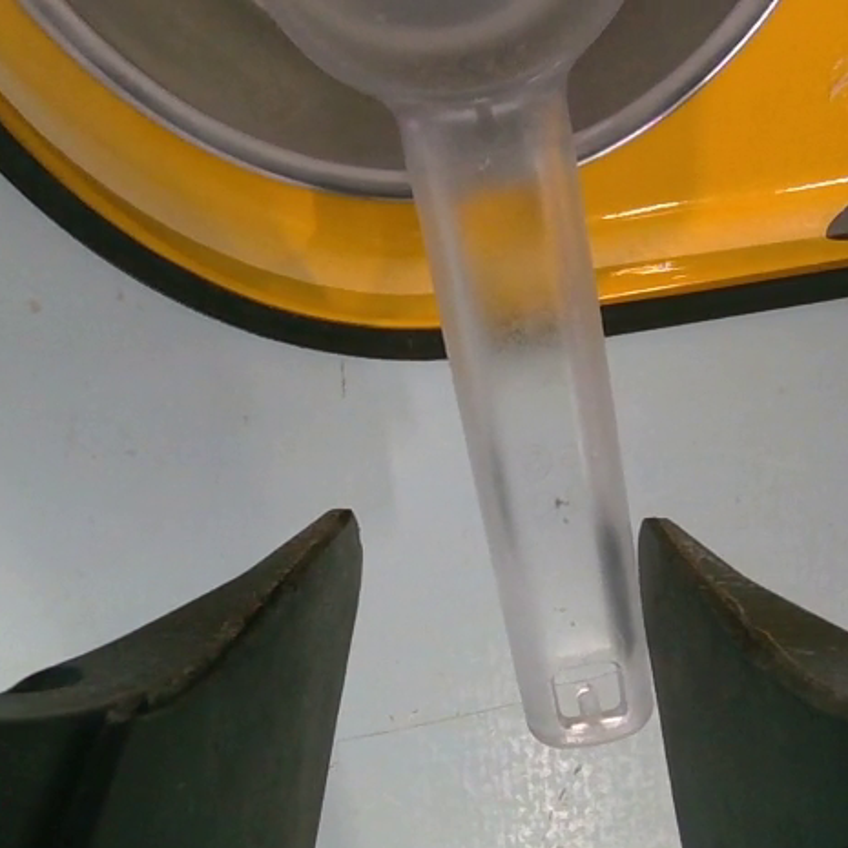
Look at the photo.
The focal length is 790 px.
The forward offset of the scoop @ (x=462, y=62) from the gripper's fingertips along the gripper's axis is 3 centimeters.
The TCP must translate sideways to align with the yellow double-bowl feeder @ (x=843, y=146), by 6 centimeters right.
